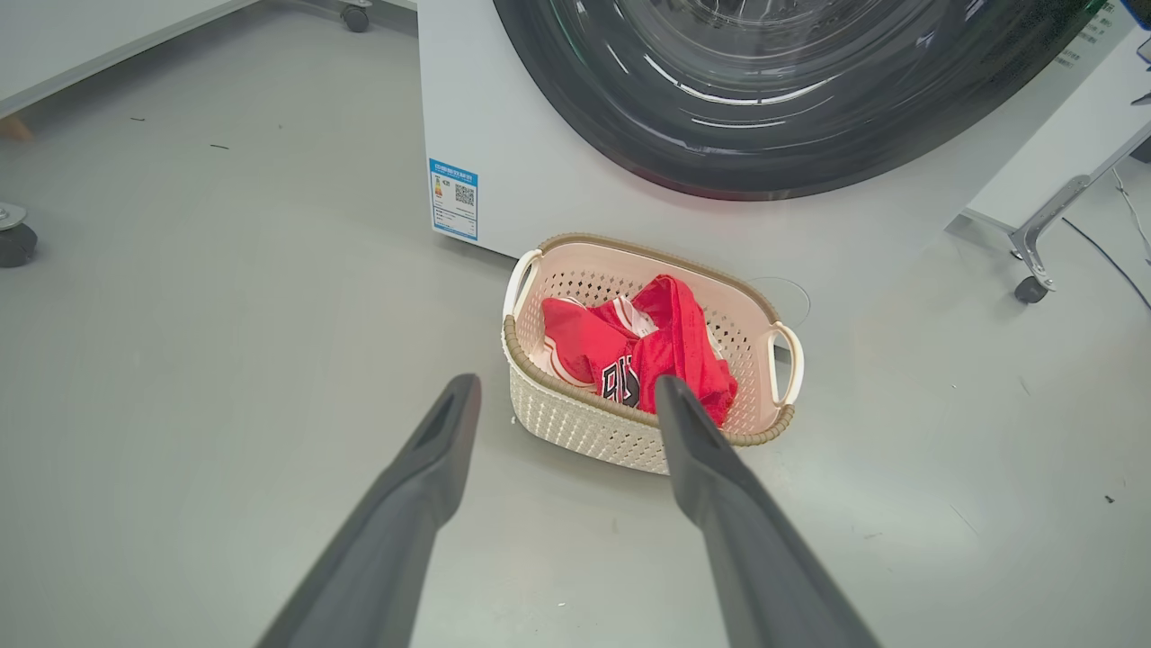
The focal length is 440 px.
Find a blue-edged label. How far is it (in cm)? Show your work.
Position in the image: (453, 181)
Edges: (453, 165), (454, 234)
Size in pixels = sqrt((454 - 453)^2 + (234 - 165)^2) = 69 px
True size ≈ 9.6 cm
Distance = focal length * true size / size in pixels = 440 * 9.6 / 69 = 61.2 cm
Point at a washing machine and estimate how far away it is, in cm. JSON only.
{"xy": [761, 136], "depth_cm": 42.2}
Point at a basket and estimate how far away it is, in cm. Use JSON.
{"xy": [593, 268], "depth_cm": 52.5}
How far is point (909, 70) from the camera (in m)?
0.37
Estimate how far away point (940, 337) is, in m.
0.81
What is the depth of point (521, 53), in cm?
43.0
